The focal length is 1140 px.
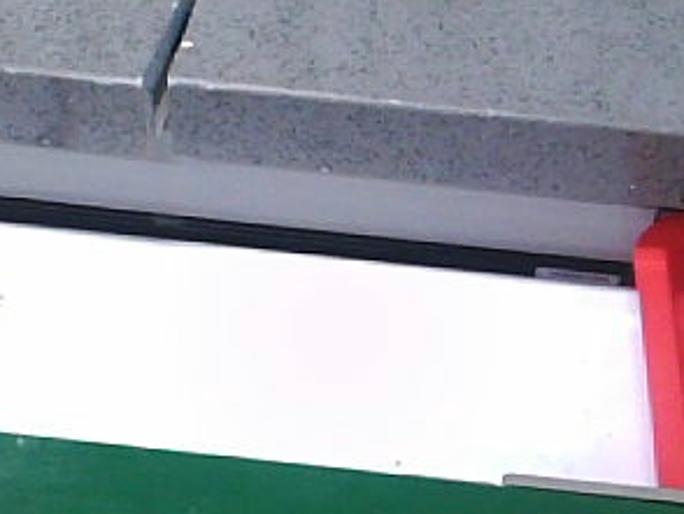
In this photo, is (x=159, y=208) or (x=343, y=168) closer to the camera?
(x=343, y=168)

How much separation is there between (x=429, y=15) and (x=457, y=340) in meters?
0.144

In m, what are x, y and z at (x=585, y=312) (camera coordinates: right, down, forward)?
(0.109, 0.025, 0.514)

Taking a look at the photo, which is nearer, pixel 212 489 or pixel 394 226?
pixel 212 489

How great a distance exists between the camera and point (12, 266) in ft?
1.714

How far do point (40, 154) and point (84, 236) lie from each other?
44mm

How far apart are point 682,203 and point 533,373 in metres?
0.093

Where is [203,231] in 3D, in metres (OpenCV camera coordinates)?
(-0.066, -0.012, 0.543)

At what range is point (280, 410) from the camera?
46.5 cm

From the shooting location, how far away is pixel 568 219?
1.670 feet

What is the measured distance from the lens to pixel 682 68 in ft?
1.604

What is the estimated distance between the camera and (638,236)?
50.8 cm

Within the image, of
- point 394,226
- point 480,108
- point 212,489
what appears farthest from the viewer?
point 394,226

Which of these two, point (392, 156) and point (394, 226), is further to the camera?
point (394, 226)

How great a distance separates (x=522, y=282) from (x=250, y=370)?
135mm

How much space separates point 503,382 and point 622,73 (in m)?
0.138

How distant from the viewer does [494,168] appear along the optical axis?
1.573ft

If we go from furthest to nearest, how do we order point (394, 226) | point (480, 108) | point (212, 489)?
point (394, 226), point (480, 108), point (212, 489)

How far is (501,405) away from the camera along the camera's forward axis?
472mm

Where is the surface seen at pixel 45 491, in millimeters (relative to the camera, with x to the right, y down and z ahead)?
(-92, 73, 348)

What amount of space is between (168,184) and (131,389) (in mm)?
105

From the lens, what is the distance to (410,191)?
50.9 centimetres

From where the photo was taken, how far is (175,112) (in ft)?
1.574
